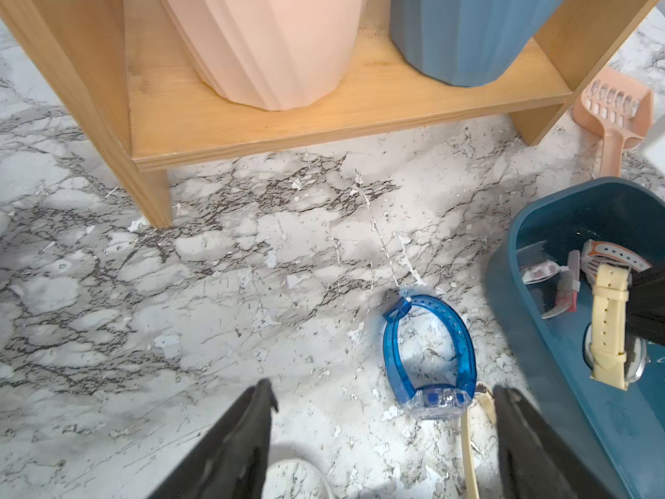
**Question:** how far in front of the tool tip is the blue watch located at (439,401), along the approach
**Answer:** approximately 0.075 meters

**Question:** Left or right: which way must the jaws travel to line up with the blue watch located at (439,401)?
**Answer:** right

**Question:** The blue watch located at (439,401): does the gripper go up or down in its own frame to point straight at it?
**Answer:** down

